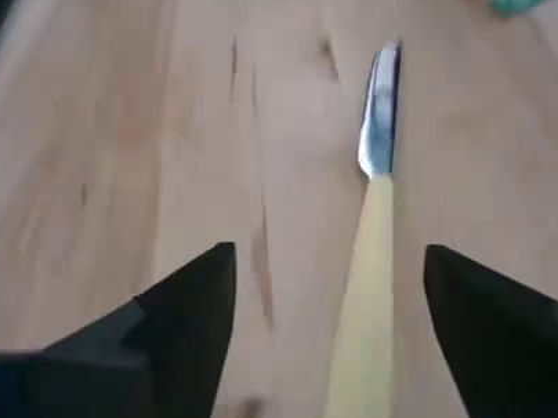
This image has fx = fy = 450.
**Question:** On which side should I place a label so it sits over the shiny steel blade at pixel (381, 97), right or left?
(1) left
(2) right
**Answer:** (2) right

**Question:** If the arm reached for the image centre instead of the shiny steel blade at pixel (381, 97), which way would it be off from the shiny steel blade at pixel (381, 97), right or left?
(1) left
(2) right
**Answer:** (1) left

